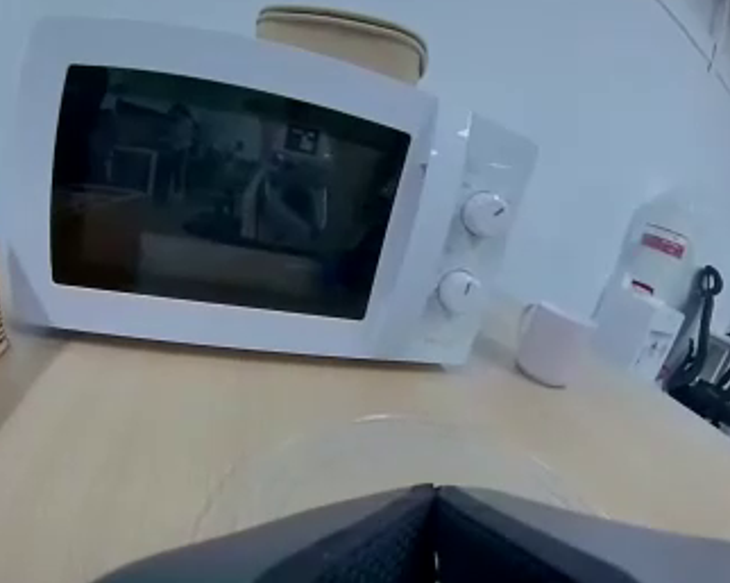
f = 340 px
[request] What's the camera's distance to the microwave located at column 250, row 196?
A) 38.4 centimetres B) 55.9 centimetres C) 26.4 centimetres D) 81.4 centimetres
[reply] C
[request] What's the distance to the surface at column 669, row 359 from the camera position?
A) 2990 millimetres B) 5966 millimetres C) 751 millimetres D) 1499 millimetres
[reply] D
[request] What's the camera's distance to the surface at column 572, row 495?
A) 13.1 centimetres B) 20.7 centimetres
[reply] B
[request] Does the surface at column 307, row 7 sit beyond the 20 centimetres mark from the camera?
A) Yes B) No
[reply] A
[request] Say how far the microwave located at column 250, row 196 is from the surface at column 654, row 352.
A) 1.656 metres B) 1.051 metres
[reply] A
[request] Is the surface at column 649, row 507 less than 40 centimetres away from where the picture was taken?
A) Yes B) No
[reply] A
